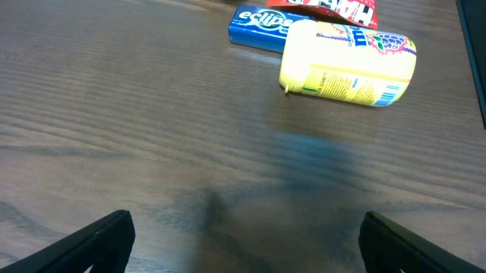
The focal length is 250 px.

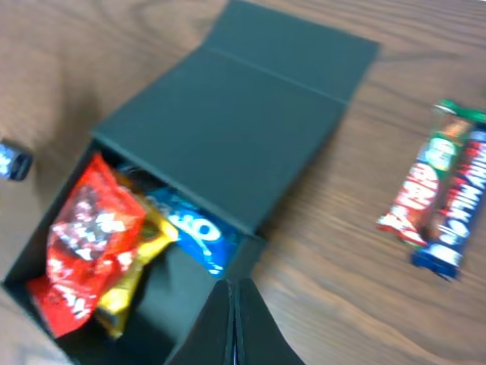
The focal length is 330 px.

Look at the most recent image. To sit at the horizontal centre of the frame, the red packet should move right.
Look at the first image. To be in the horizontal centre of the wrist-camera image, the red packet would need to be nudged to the left.
